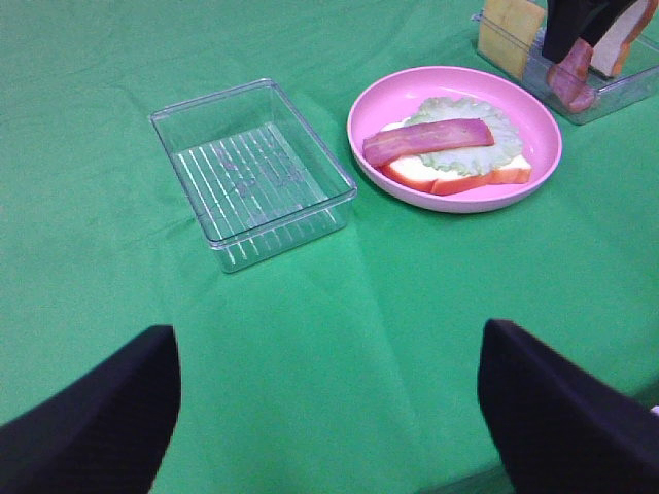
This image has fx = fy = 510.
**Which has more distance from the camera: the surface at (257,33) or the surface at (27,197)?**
surface at (257,33)

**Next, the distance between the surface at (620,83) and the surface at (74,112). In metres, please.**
0.597

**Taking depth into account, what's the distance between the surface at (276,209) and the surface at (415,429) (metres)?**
0.232

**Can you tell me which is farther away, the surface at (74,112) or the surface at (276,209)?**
surface at (74,112)

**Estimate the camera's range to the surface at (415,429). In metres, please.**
0.349

